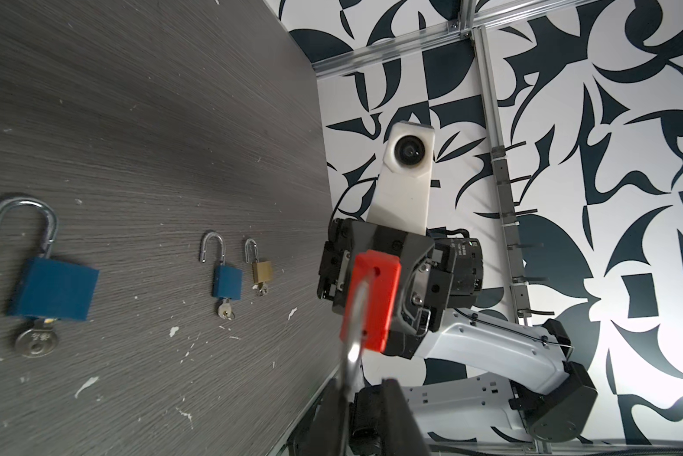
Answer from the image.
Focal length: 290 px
### If image x increased to the left instead, would the x of the key near (36, 342) minus the x of the small brass padlock near (261, 270) be positive or negative?
a) negative b) positive
b) positive

### Scanning this photo from top to bottom, which of the small brass padlock near (261, 270) or the key near (36, 342) do you reach last?
a) the key b) the small brass padlock
a) the key

### With the least rotation, the arm should get the key near (36, 342) off the edge of the image. Should the camera yaw left or right?
a) left b) right
b) right

### A list sorted from nearest to farthest from the camera puts the small brass padlock near (261, 270) before the key near (36, 342). Is that order wrong or correct?
a) wrong b) correct
a) wrong

### Would the key near (36, 342) need a longer hook than the small brass padlock near (261, 270) to pull it in to the camera?
a) yes b) no
b) no

